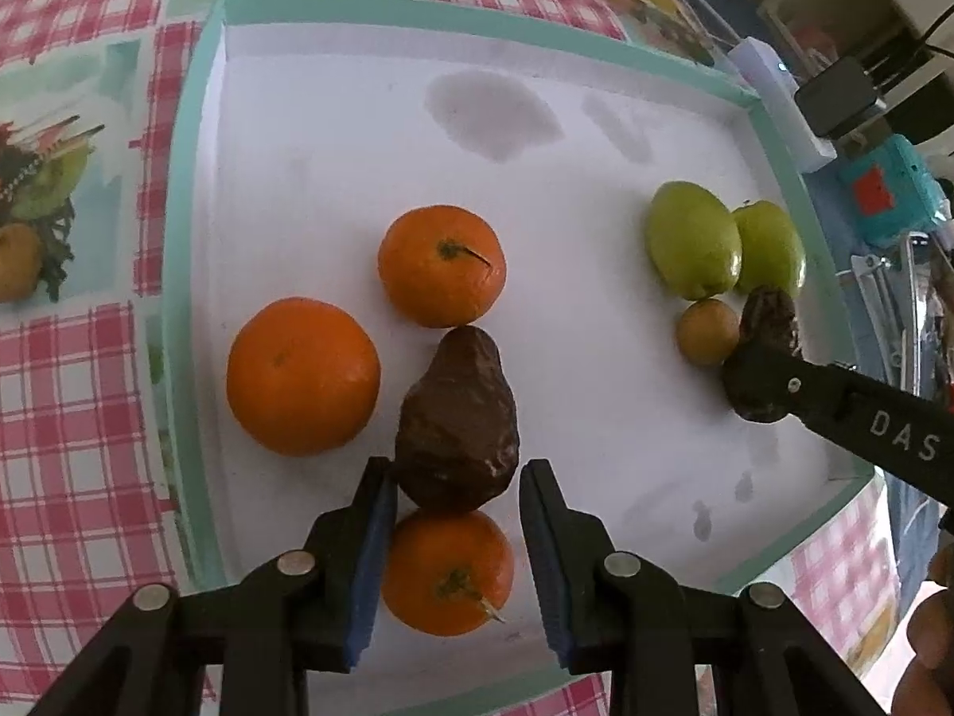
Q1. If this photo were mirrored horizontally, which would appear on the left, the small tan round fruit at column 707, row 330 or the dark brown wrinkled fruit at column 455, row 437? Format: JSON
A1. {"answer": "the small tan round fruit"}

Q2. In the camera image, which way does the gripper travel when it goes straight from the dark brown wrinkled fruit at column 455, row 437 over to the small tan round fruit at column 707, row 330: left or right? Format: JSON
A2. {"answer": "right"}

